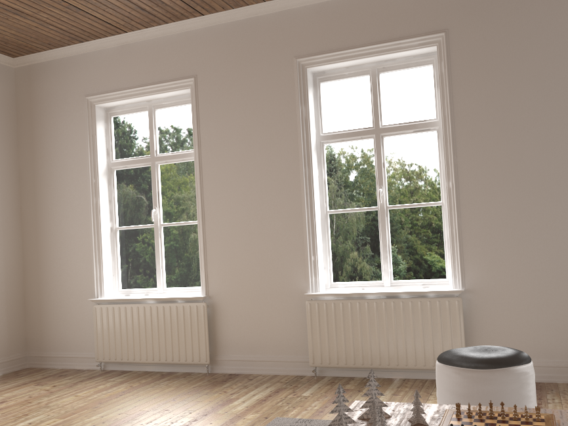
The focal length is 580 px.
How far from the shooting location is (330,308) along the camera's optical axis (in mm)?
4572

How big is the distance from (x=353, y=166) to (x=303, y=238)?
2.39ft

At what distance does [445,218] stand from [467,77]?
3.53 feet

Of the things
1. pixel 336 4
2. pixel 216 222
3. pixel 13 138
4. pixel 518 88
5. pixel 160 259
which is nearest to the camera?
pixel 518 88

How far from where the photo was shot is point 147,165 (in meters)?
5.60

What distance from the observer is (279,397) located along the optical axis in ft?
13.4

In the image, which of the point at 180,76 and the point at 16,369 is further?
the point at 16,369

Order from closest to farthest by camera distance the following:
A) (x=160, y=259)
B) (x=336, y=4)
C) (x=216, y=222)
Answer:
(x=336, y=4) → (x=216, y=222) → (x=160, y=259)

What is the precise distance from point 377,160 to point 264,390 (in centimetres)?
201

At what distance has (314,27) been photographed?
15.7ft

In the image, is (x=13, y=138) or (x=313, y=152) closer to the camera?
(x=313, y=152)

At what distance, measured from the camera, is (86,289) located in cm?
560

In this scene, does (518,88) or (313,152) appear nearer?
(518,88)

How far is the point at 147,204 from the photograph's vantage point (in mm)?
5607

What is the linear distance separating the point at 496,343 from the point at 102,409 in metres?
2.84

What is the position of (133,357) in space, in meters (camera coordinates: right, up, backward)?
(-1.36, -1.31, -5.27)

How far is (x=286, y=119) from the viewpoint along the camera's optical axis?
4844mm

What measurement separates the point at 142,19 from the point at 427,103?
256 centimetres

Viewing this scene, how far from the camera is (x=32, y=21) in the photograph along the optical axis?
16.6 feet

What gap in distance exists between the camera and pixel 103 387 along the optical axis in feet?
15.5

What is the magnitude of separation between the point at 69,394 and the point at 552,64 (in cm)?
436

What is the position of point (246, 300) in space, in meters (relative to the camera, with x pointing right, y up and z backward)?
(-0.31, -0.75, -4.94)

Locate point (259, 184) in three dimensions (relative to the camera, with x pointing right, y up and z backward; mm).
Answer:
(-207, 240, -4928)
